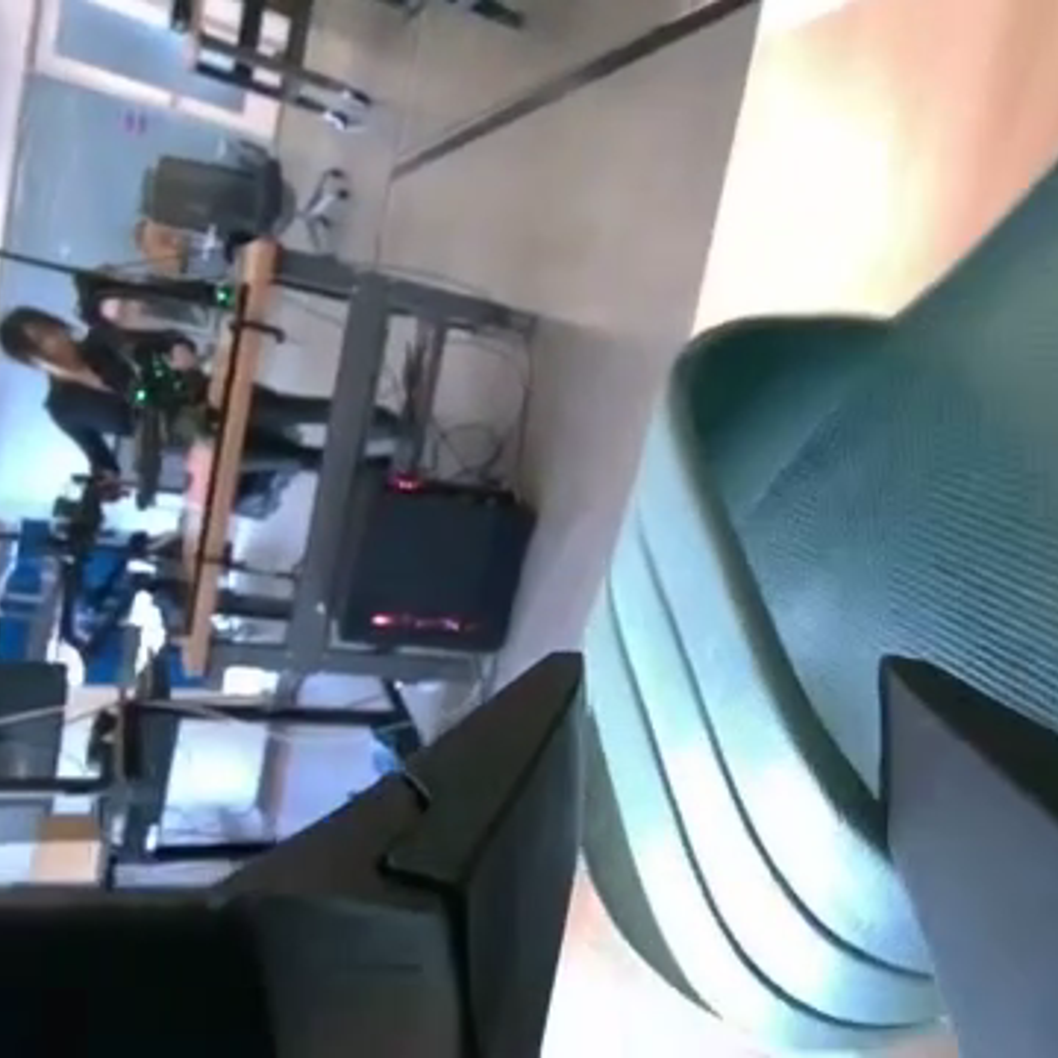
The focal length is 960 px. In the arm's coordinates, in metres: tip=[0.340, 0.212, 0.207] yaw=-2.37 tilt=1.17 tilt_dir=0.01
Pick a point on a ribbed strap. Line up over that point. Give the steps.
Ribbed strap: at (739, 733)
Where the gripper would land: (802, 708)
Error right in the picture ≈ -0.011 m
Error up in the picture ≈ -0.002 m
Picture right, in the arm's axes = (cos(yaw), sin(yaw)) = (cos(-2.37), sin(-2.37)) = (-0.717, -0.697)
Picture up, in the arm's axes = (-sin(yaw), cos(yaw)) = (0.697, -0.717)
Move = error right × picture right + error up × picture up = -0.011 × (-0.717, -0.697) + (-0.002) × (0.697, -0.717) = (0.006, 0.009) m
Goal = tip + move = (0.340, 0.212) + (0.006, 0.009) = (0.346, 0.221) m
Distance to move = √(0.006² + 0.009²) = 0.011 m
Lined up before the move (within 0.02 m)? 0.011 < 0.02, so yes
